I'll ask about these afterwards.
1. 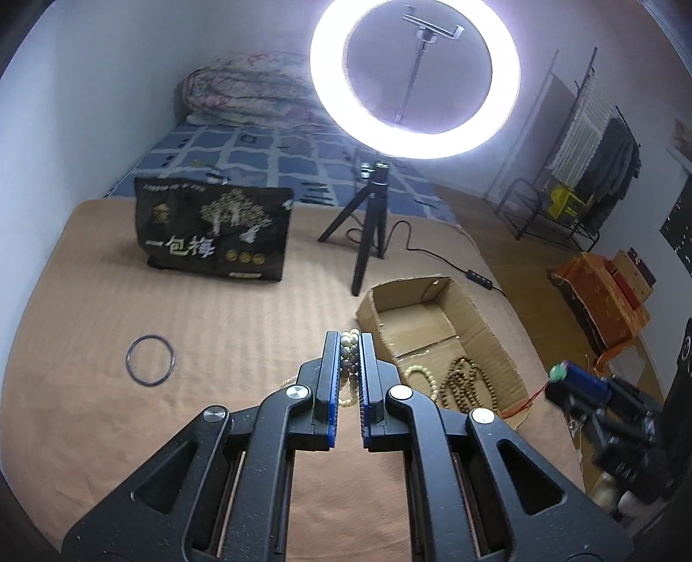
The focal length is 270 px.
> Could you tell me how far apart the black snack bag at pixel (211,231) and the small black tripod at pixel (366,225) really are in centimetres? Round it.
About 22 cm.
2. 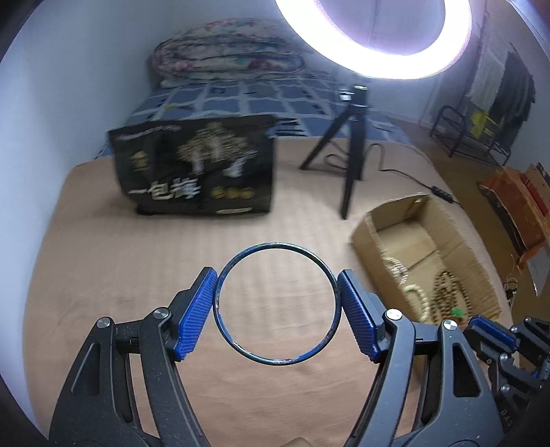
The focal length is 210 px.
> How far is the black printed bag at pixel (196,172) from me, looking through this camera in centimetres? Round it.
26 cm.
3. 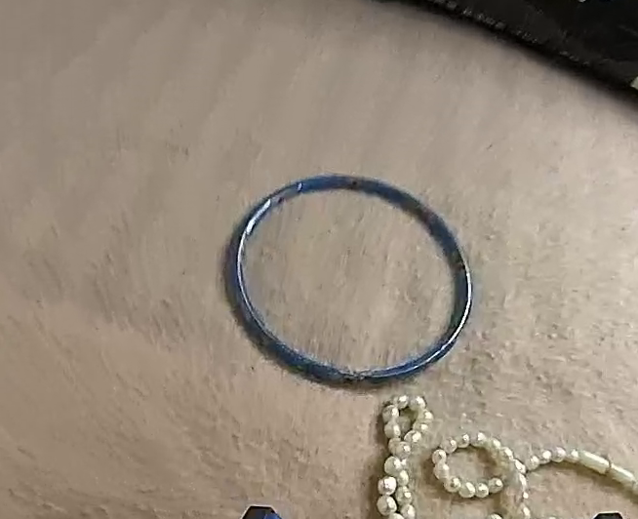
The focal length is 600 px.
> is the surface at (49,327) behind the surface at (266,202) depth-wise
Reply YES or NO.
NO
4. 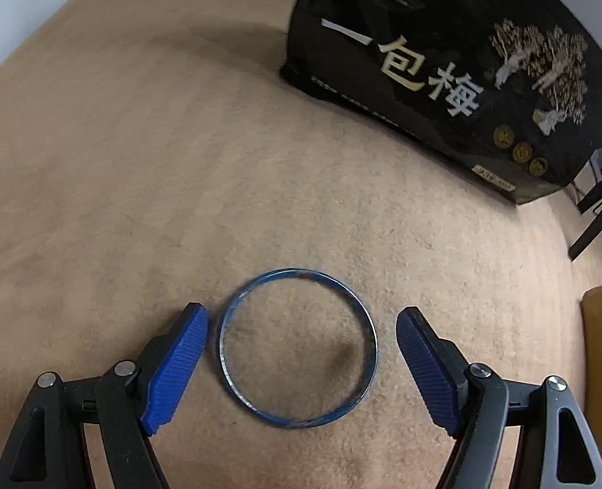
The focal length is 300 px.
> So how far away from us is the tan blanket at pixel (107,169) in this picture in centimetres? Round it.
The camera is 12 cm from the tan blanket at pixel (107,169).
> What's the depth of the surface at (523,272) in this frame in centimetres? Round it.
18 cm from the camera.
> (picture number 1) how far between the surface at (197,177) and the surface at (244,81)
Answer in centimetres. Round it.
Around 51 cm, point to point.
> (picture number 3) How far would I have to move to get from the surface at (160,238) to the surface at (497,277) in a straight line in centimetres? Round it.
Around 10 cm, point to point.
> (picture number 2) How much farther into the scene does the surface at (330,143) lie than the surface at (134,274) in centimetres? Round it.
My estimate is 24 cm.
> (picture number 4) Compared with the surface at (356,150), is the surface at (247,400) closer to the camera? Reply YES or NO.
YES
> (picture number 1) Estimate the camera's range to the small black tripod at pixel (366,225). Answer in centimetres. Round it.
39 cm from the camera.
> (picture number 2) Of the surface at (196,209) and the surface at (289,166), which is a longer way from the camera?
The surface at (289,166), I'd say.
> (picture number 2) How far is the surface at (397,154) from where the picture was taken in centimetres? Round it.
About 49 cm from the camera.
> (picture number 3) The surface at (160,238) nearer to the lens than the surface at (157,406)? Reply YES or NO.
NO
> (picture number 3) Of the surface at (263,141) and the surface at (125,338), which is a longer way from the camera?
Probably the surface at (263,141).
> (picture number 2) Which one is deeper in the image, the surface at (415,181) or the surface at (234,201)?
It's the surface at (415,181).
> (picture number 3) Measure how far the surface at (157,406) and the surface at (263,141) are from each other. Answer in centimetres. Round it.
approx 9 cm
